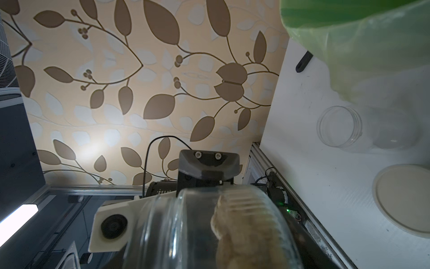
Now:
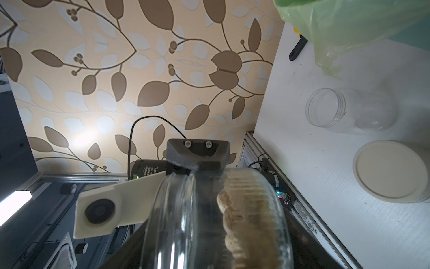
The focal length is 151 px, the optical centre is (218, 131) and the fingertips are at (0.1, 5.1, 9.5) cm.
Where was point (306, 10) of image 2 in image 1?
[320, 34]
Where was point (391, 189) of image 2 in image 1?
[417, 222]
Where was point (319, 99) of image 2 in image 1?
[331, 116]
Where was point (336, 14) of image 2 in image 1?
[356, 40]
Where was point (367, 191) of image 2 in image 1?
[389, 219]
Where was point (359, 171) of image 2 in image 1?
[380, 196]
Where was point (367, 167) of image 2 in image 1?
[389, 194]
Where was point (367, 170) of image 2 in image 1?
[389, 197]
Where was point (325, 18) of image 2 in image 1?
[342, 43]
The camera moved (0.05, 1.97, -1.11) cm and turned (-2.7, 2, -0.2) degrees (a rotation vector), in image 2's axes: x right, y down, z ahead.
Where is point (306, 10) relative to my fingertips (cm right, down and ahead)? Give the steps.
In image 1: (320, 34)
Lens distortion: small, but non-square pixels can throw off triangulation
Estimated depth ≈ 12.4 cm
Right of the camera ≈ 7.2 cm
Down from the camera ≈ -9.3 cm
From the fingertips = (right, down, depth) − fingertips = (7.2, -9.3, 12.4) − (0.1, 5.1, 9.5) = (7.1, -14.4, 2.9) cm
Between the fingers? no
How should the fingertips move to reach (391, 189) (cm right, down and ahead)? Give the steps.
In image 1: (417, 222)
Lens distortion: small, but non-square pixels can throw off triangulation
Estimated depth ≈ 20.3 cm
Right of the camera ≈ 23.4 cm
Down from the camera ≈ 7.4 cm
From the fingertips = (right, down, depth) − fingertips = (23.4, 7.4, 20.3) − (0.1, 5.1, 9.5) = (23.3, 2.3, 10.8) cm
Between the fingers? no
